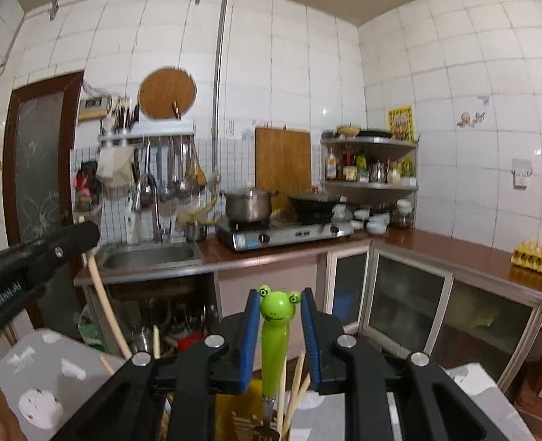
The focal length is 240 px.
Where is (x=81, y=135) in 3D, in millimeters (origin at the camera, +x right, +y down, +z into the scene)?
(-1152, -530, 1082)

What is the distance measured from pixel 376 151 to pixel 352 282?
104.6cm

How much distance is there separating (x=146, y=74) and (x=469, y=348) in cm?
239.0

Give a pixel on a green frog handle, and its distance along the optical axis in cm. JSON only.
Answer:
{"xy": [274, 335], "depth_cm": 11.6}

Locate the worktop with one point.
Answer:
(49, 379)

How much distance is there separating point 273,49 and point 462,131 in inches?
58.19

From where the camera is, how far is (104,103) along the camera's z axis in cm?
108.1

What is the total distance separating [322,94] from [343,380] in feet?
6.688

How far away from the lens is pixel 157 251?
1.154 meters

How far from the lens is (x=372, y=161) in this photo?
1.764m

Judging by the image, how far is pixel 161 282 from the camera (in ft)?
3.161

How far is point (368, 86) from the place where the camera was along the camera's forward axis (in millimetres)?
1890

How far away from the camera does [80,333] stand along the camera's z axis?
0.909 metres

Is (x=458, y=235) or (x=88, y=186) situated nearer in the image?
(x=88, y=186)

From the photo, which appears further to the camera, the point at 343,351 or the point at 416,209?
the point at 416,209

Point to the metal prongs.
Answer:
[267, 435]

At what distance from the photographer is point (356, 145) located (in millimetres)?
1706

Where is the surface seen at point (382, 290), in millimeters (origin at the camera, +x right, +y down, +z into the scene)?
(674, 420, 1326)

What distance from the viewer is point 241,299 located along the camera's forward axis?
108.9 cm

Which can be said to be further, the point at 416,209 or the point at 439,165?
the point at 416,209
